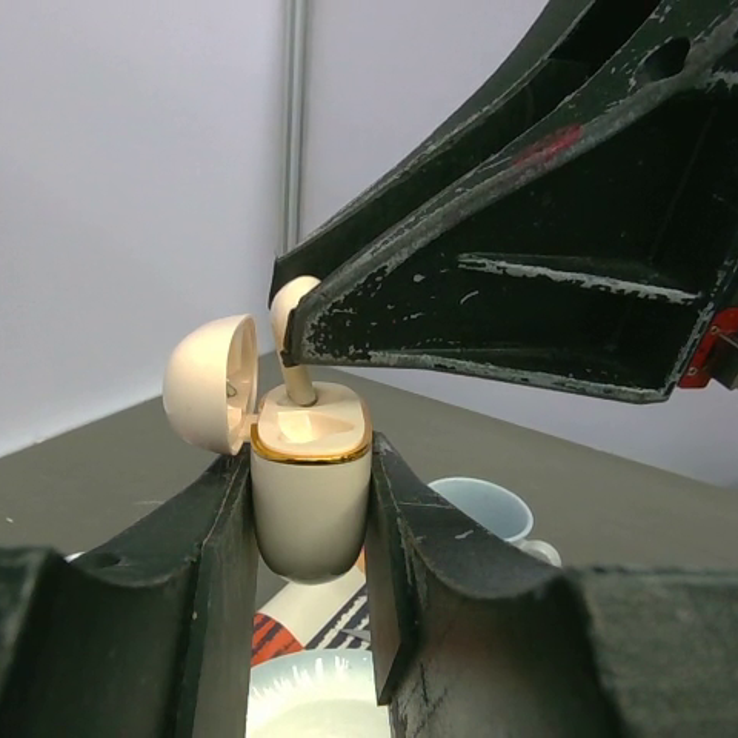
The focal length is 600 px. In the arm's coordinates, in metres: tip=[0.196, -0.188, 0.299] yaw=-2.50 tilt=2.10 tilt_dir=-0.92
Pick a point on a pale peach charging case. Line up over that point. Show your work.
Pale peach charging case: at (308, 434)
Spot straight below the gripper: (311, 447)
Offset right in the image ≈ 0.000 m
Offset up in the image ≈ -0.024 m (measured parallel to the ground, though from here the point appears above the landing spot)
Image right, in the arm's axes = (cos(yaw), sin(yaw)) = (cos(-2.50), sin(-2.50)) = (-0.801, -0.598)
Image up, in the arm's axes = (-sin(yaw), cos(yaw)) = (0.598, -0.801)
Move = offset right * image right + offset up * image up = 0.000 * (-0.801, -0.598) + (-0.024) * (0.598, -0.801) = (-0.014, 0.019) m
New position = tip + move = (0.196, -0.188) + (-0.014, 0.019) = (0.182, -0.169) m
Distance to move = sqrt((-0.014)^2 + 0.019^2) = 0.024 m
Lined up to begin with (within 0.02 m)? 0.024 >= 0.02, so no
